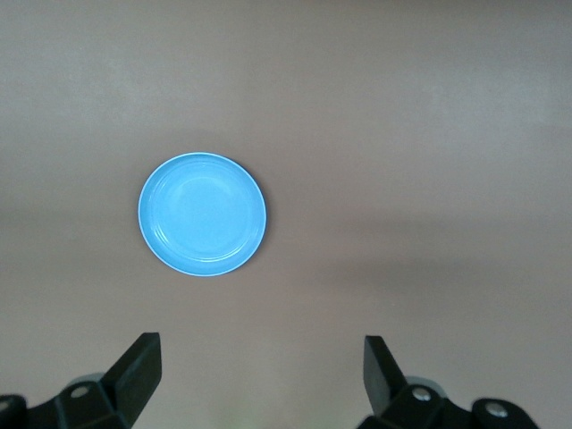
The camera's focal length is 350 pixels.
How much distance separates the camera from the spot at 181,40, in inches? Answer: around 19.8 inches
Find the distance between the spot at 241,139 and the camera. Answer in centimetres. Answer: around 53.9 centimetres
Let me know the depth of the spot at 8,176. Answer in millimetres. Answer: around 535 millimetres
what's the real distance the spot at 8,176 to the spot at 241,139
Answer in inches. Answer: around 14.5 inches
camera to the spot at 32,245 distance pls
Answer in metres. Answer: around 0.562 metres
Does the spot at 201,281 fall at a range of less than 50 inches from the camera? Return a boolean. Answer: true
